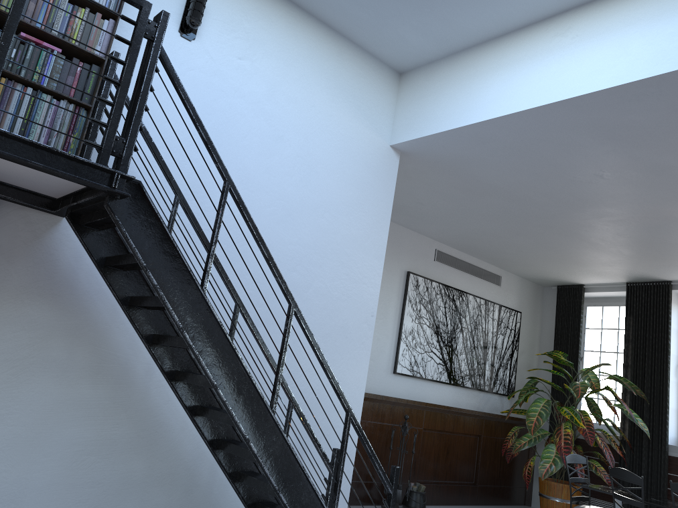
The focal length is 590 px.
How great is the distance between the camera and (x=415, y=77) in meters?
5.09

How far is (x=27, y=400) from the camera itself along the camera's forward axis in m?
3.17

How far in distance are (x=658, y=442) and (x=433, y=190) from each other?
4.61 meters

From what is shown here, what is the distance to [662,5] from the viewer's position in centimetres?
354

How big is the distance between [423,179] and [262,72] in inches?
83.1

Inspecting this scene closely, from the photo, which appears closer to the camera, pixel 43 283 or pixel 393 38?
pixel 43 283

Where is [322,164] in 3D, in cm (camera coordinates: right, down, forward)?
(-13, -69, 459)

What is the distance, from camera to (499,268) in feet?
29.1

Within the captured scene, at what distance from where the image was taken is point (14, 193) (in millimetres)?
3116

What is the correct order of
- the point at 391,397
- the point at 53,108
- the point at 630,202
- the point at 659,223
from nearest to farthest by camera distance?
the point at 53,108 < the point at 630,202 < the point at 659,223 < the point at 391,397

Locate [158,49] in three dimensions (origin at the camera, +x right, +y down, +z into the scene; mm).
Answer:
(-847, -958, 2748)

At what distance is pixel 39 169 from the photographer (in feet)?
7.93

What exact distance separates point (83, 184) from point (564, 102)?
3.04 meters

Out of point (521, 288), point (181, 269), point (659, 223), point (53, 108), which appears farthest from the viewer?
point (521, 288)

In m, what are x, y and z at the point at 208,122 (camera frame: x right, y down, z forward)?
(-0.88, -0.88, 3.95)

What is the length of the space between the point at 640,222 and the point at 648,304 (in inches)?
105

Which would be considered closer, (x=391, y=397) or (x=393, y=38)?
(x=393, y=38)

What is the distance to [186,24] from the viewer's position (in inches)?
152

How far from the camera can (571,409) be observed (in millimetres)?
7495

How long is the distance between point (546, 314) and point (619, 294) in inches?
45.4

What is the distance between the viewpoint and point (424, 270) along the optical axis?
25.4 feet

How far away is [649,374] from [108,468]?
23.0 feet

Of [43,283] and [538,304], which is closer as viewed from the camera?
[43,283]
